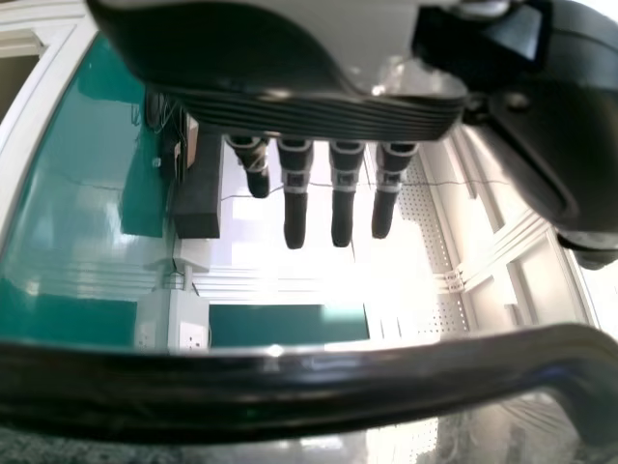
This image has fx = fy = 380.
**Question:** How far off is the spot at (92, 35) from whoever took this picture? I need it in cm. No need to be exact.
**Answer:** It's 26 cm away.

